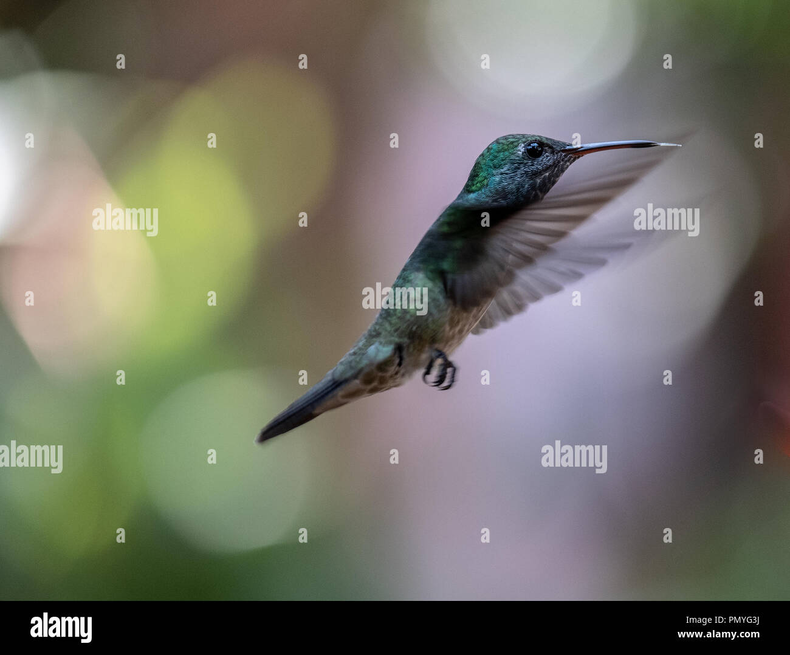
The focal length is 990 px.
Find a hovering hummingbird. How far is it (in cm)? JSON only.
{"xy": [477, 267], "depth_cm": 18.3}
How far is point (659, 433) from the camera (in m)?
0.25
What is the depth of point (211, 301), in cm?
25.4
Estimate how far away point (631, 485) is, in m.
0.25
